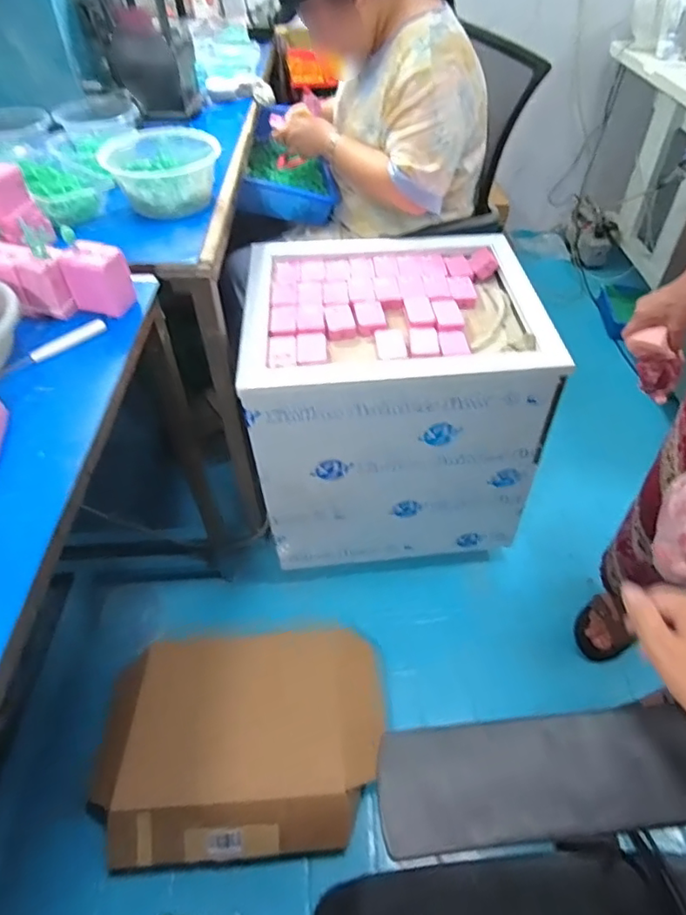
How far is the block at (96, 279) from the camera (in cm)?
64.0
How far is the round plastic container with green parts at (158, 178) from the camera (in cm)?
85.7
